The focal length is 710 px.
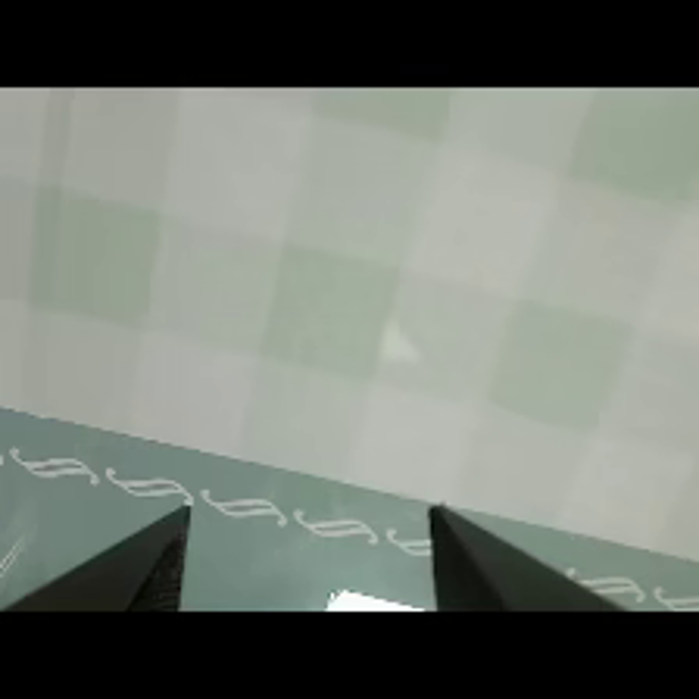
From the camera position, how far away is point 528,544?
0.277 meters

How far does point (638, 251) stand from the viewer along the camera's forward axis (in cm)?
23.3

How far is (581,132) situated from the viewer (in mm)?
220

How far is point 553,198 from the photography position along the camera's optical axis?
22.8 centimetres

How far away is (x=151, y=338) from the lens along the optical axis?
24.8 cm

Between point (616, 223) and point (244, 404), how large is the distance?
0.137m

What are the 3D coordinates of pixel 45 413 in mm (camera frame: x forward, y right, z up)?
(260, -94, -9)

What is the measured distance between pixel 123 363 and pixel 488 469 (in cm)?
13.8

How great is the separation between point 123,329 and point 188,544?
8.9cm

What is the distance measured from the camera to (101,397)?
0.843 feet

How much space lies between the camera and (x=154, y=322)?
0.807 feet

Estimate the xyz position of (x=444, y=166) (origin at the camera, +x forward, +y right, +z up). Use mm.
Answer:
(225, 44, 70)

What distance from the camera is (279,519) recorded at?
275mm

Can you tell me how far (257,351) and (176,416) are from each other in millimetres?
39

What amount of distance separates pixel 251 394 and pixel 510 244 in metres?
0.101

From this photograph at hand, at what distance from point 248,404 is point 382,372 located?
0.049 metres

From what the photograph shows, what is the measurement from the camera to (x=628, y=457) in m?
0.261

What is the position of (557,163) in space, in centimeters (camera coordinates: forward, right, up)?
(22.4, 7.9, 7.0)
